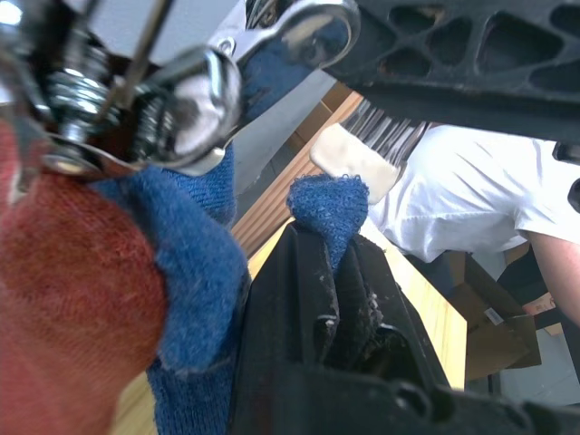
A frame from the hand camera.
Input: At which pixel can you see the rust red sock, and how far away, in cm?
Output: (68,273), 6.2 centimeters
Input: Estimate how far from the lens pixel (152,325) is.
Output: Around 6.7 centimeters
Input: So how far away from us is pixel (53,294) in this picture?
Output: Around 6.2 centimeters
